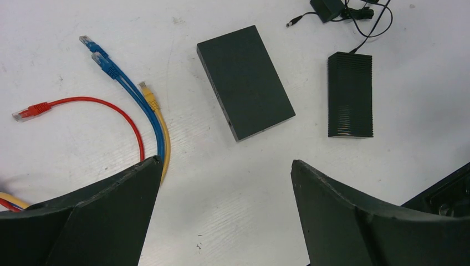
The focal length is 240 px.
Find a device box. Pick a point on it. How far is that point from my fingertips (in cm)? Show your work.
Where the fingertips would meet: at (225, 163), depth ≈ 14.9 cm
Device box: at (234, 56), depth ≈ 36.7 cm
Forward = object depth - fingertip depth = 36.7 - 14.9 = 21.8 cm
Right of the fingertips ≈ 0.6 cm
Down from the fingertips ≈ -13.8 cm
Straight-line distance = sqrt(forward^2 + right^2 + down^2) = sqrt(21.8^2 + 0.6^2 + (-13.8)^2) = 25.8 cm
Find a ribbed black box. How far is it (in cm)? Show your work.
Location: (350, 66)
Opposite edges: (350, 53), (350, 137)
Span in pixels = 137 - 53 = 84 px
Actual span ≈ 13.9 cm
Depth = focal length * actual span / span in pixels = 240 * 13.9 / 84 = 39.7 cm
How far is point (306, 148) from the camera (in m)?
0.40
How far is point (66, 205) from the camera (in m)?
0.07
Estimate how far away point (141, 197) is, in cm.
12.0
